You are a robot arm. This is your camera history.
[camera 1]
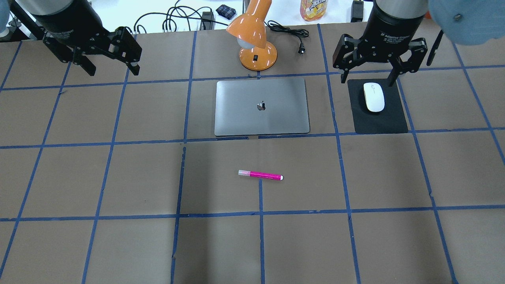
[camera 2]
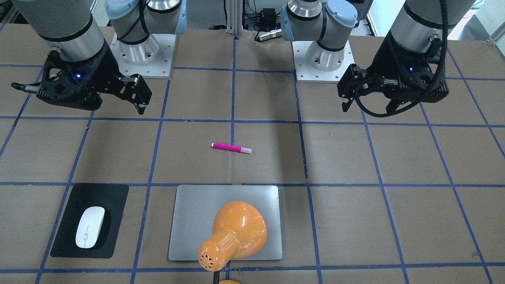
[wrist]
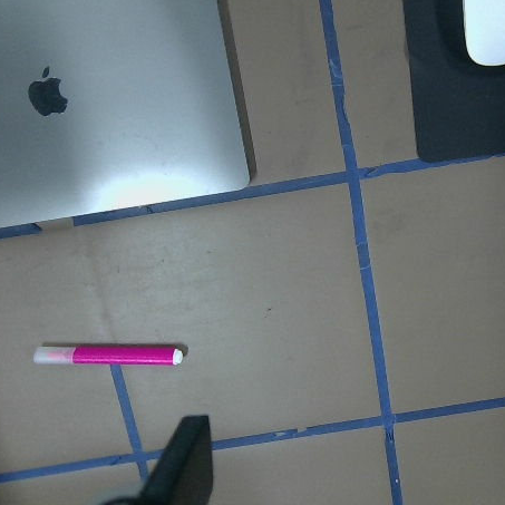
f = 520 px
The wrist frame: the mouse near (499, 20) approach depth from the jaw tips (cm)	27.2
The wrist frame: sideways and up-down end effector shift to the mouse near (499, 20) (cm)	12.4 to the right; 20.0 up
